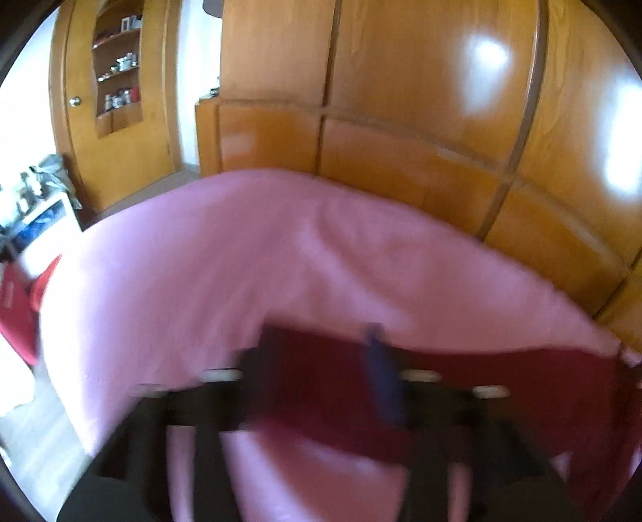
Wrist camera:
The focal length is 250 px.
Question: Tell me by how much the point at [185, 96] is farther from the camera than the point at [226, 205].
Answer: Depth difference is 42.2 in.

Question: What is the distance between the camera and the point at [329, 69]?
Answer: It's 14.7 in away.

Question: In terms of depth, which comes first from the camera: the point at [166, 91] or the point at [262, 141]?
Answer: Pretty sure it's the point at [262, 141].

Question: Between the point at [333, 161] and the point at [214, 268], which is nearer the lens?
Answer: It's the point at [214, 268].

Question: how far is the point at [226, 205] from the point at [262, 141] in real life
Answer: I'd say 9.5 in.

